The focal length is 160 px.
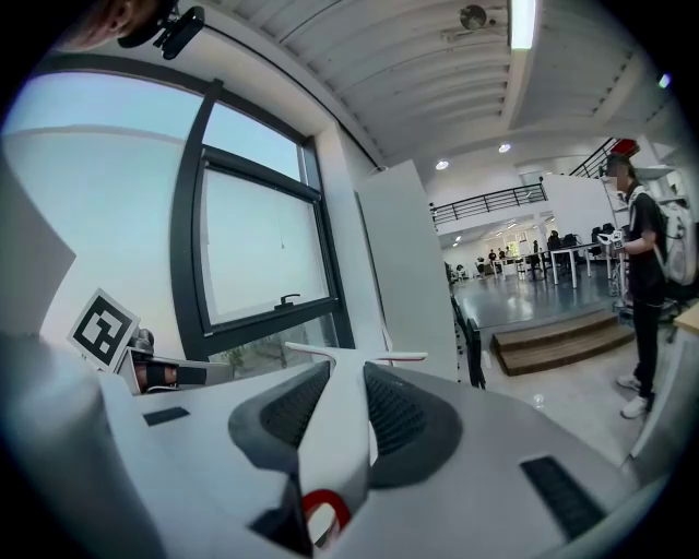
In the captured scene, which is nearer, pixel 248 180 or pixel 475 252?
pixel 248 180

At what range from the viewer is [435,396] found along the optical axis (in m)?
0.060

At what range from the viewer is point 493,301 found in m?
2.416

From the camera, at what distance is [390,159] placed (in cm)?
206.6

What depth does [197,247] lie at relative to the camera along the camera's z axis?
0.482 metres

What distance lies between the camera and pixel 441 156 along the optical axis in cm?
174.2

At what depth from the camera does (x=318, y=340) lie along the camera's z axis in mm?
1154

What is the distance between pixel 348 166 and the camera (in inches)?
44.41

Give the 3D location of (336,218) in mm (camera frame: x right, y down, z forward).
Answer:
(-83, -488, 1184)

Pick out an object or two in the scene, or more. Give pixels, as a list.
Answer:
- blade (353, 355)

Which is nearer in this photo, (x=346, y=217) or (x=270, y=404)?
(x=270, y=404)

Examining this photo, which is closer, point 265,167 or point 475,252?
point 265,167

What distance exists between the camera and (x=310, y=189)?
109.4cm

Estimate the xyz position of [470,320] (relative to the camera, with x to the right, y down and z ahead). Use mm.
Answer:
(849, 253, 982)

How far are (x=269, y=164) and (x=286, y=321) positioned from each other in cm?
106.8

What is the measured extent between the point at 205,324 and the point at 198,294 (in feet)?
0.370

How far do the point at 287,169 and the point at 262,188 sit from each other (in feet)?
1.314

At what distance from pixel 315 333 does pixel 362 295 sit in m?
0.429
